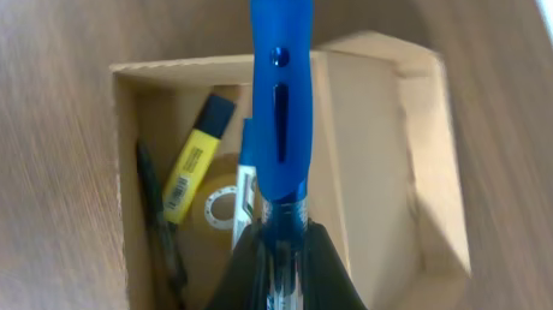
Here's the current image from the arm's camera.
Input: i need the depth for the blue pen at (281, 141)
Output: 0.077 m
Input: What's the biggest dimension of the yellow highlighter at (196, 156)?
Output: 0.107 m
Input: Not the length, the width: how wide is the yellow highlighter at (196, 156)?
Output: 0.024 m
